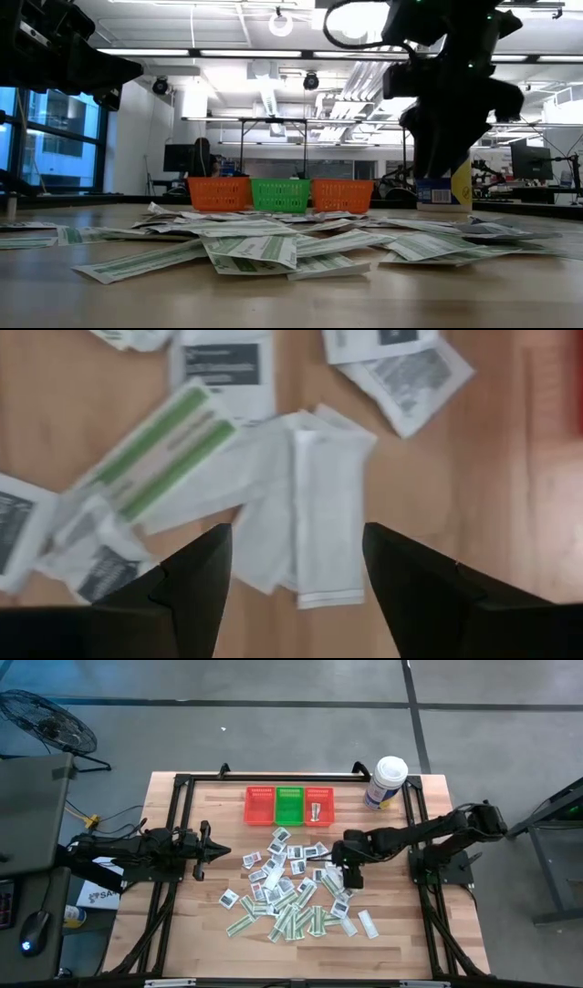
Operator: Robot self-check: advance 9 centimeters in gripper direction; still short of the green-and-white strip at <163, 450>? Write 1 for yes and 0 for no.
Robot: 0
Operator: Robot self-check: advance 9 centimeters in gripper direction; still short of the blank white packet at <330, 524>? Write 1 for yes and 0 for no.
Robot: 0
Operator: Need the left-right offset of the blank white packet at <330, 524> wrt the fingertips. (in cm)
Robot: right by 2.0 centimeters
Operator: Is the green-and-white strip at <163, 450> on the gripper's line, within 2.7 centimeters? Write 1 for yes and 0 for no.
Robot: 0
